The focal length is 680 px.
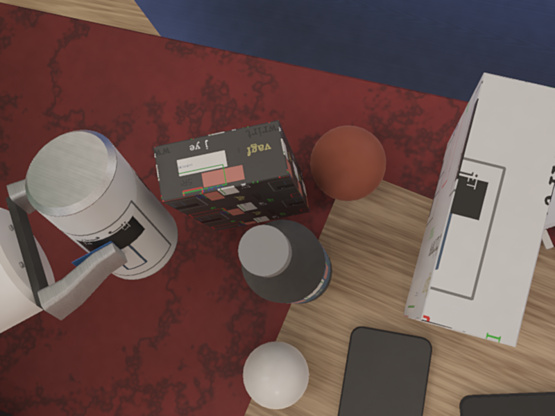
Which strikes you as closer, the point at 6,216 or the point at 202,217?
the point at 6,216

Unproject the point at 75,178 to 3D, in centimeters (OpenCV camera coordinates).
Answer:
(-13.1, -1.9, 44.4)

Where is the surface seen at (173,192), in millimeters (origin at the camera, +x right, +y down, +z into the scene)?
(-71, -11, 466)

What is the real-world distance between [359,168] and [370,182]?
0.019 m

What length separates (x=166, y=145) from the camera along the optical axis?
472 millimetres

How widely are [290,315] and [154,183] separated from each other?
182 mm

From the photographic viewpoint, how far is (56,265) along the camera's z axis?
0.658 metres

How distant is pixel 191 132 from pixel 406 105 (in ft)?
0.678

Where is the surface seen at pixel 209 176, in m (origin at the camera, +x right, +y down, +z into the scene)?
(-0.046, -0.022, 0.465)

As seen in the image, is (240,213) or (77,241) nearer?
(77,241)

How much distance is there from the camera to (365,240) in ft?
2.048

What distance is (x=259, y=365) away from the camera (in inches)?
22.34

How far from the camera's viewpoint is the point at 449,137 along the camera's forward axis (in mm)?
629

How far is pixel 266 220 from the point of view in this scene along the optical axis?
63.3 centimetres

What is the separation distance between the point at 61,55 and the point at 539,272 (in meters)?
0.505

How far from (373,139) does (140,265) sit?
0.223 meters

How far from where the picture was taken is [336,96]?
64.8 centimetres

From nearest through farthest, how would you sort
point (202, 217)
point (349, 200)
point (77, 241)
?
point (77, 241) → point (202, 217) → point (349, 200)

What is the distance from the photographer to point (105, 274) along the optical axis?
485 mm

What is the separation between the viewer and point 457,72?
1.165 m

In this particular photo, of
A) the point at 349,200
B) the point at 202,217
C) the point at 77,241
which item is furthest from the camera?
the point at 349,200

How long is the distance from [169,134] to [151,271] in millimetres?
179
